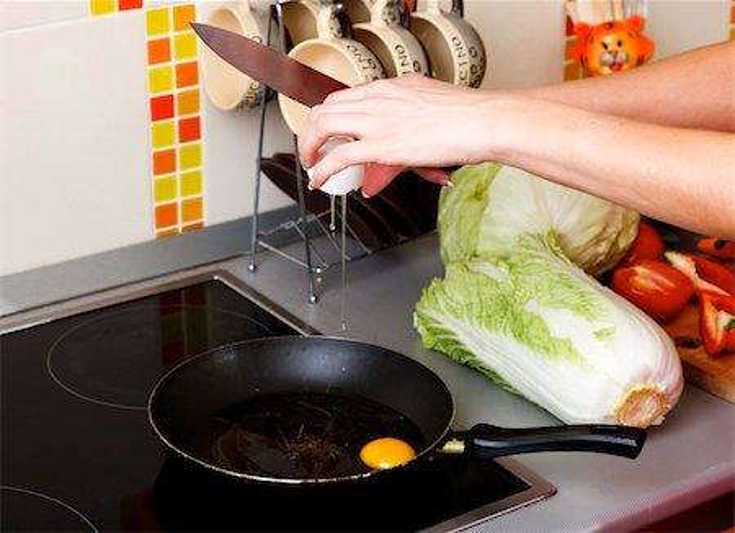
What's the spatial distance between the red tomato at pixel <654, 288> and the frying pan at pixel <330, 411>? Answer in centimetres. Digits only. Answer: 35
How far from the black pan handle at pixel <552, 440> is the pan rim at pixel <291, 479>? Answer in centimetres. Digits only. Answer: 21
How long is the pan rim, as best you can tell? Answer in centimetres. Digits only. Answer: 24
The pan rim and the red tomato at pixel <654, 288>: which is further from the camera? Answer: red tomato
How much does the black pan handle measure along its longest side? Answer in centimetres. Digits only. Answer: 15
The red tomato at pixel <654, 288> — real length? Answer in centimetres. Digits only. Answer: 7
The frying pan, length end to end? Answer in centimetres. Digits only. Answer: 42
